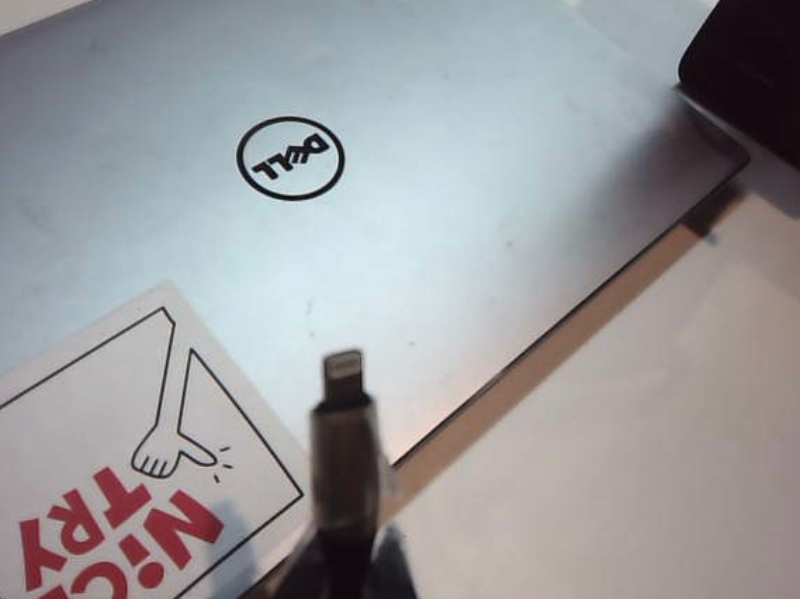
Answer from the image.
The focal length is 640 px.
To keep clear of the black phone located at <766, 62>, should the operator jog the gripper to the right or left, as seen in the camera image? Left.
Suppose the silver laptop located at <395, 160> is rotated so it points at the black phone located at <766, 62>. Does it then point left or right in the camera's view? Right.
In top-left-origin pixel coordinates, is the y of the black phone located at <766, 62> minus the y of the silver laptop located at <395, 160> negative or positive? Negative.
